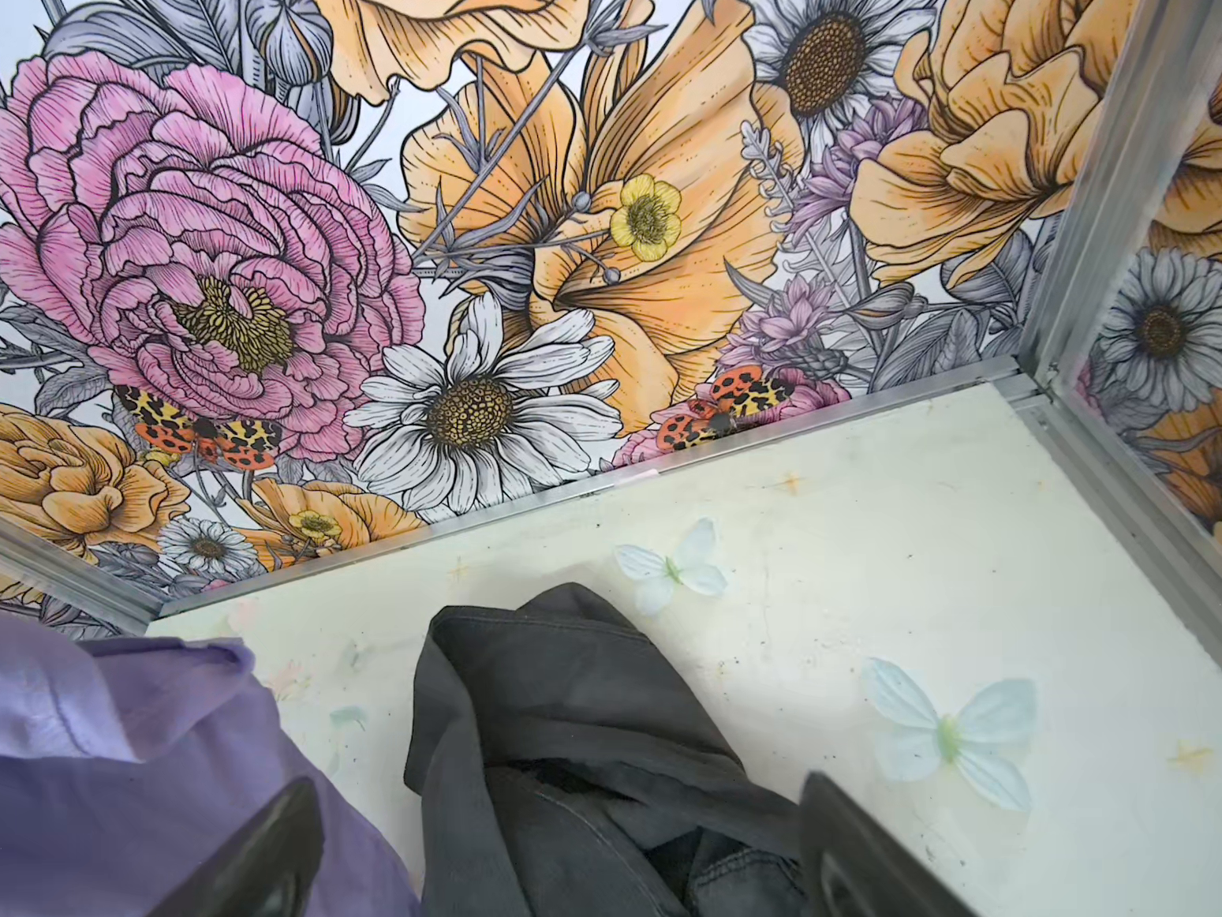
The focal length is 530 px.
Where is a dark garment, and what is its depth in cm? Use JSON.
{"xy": [606, 833], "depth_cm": 33.6}
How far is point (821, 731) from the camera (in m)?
0.406
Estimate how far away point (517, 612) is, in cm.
46.3
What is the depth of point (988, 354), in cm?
54.8
